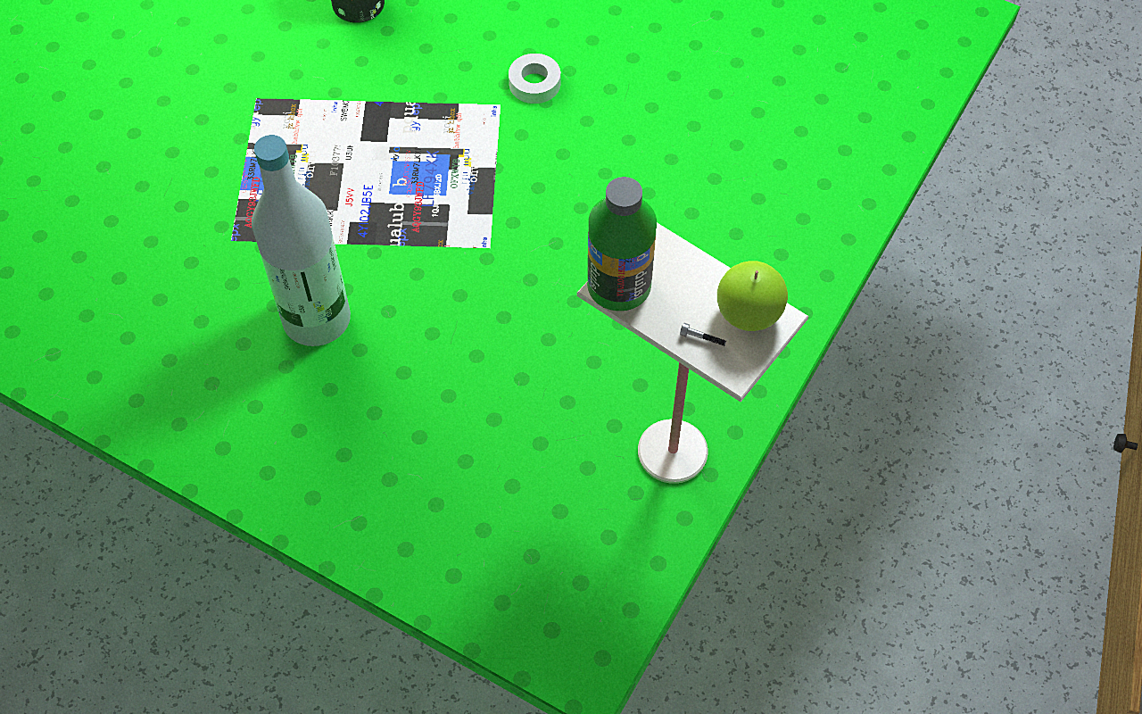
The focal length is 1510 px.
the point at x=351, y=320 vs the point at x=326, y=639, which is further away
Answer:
the point at x=326, y=639
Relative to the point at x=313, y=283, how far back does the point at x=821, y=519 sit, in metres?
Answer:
approximately 0.95 m
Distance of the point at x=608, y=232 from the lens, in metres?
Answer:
approximately 1.25 m
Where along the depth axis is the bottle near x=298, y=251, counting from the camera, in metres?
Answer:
approximately 1.51 m
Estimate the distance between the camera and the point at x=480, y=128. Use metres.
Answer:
approximately 1.81 m
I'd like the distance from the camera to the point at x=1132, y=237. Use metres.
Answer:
approximately 2.79 m
